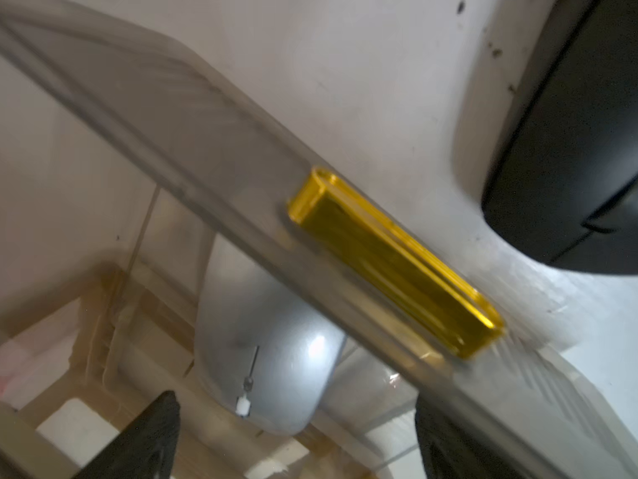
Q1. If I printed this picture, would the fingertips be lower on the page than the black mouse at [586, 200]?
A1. yes

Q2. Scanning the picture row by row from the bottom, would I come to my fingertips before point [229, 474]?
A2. no

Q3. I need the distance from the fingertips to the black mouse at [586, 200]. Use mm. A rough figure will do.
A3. around 99 mm

